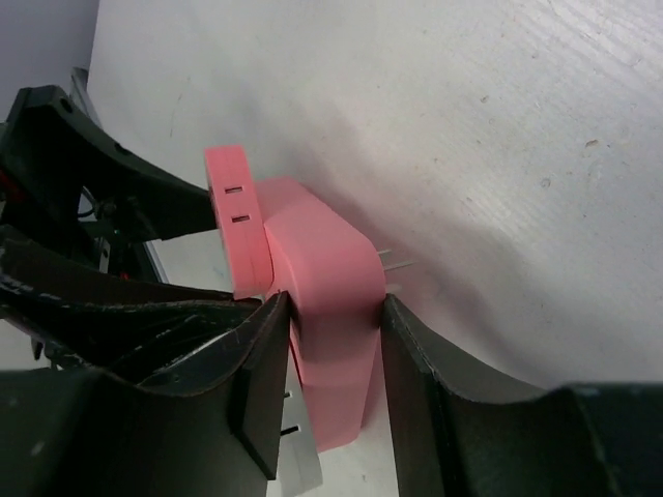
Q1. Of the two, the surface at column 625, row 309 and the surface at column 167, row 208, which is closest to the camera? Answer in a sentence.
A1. Out of the surface at column 625, row 309 and the surface at column 167, row 208, closest to the camera is the surface at column 625, row 309.

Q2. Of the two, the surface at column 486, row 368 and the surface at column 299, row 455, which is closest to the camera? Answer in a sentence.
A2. Out of the surface at column 486, row 368 and the surface at column 299, row 455, closest to the camera is the surface at column 486, row 368.

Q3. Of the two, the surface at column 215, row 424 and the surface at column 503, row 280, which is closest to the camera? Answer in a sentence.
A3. Out of the surface at column 215, row 424 and the surface at column 503, row 280, closest to the camera is the surface at column 215, row 424.

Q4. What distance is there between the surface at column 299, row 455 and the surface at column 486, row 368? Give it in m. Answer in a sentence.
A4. From the surface at column 299, row 455 to the surface at column 486, row 368 it is 0.102 m.

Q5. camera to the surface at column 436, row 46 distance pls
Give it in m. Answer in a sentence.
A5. From the viewpoint of this photo, the surface at column 436, row 46 is 0.173 m away.

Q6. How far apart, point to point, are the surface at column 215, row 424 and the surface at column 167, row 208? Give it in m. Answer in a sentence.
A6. The 3D distance between the surface at column 215, row 424 and the surface at column 167, row 208 comes to 0.204 m.

